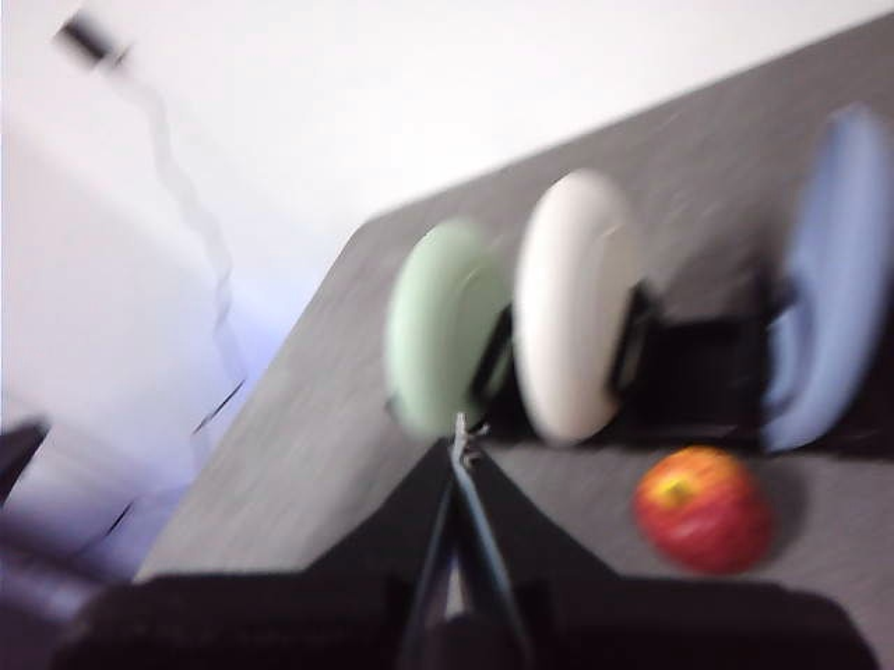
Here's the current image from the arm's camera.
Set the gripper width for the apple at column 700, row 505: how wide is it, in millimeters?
68

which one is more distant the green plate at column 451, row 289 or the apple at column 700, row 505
green plate

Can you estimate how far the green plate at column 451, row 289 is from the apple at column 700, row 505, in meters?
0.248

